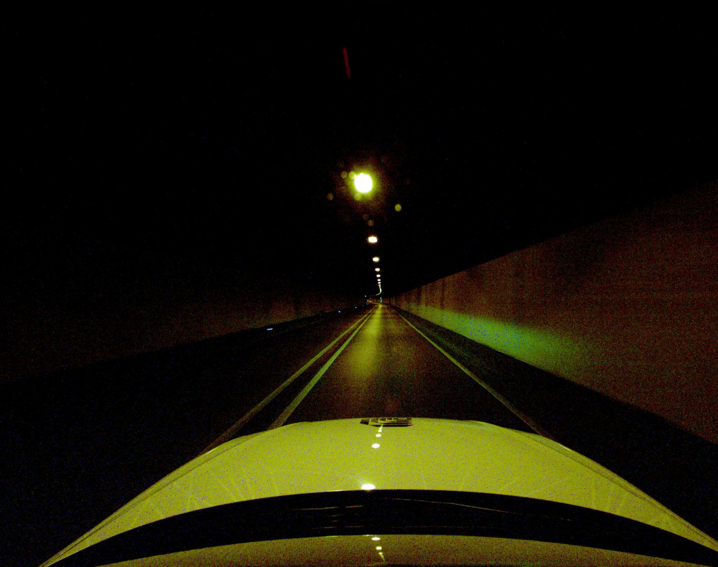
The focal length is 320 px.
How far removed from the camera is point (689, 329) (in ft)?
10.0

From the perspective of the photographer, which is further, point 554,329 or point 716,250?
point 554,329

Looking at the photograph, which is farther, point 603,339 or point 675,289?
point 603,339

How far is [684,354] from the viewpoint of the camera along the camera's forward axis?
3.08 m

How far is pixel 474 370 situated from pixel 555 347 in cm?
175

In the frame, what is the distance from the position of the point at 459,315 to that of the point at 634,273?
366 inches

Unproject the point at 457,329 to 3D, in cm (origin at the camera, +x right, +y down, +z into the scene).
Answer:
(423, 198, 1325)

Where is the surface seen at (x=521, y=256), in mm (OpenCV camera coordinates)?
(3785, -608, 7117)

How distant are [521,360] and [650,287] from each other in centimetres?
375

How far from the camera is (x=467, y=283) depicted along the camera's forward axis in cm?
1189

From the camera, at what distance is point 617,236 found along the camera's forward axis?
4165 mm

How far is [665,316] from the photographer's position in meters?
3.35

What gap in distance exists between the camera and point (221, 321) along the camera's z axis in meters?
12.8

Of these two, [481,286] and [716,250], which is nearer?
[716,250]

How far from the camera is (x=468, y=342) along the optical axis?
34.4 feet

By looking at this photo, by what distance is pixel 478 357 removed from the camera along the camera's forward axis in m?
7.66

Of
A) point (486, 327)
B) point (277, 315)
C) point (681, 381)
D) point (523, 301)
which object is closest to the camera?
point (681, 381)

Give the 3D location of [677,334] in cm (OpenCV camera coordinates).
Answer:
(348, 55, 319)

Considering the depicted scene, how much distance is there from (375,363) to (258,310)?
10.2 meters

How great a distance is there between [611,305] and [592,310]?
1.44 feet

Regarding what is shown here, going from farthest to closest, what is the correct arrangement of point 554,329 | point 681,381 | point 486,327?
point 486,327, point 554,329, point 681,381

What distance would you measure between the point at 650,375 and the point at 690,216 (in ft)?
5.97

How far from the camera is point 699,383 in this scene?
9.55 feet
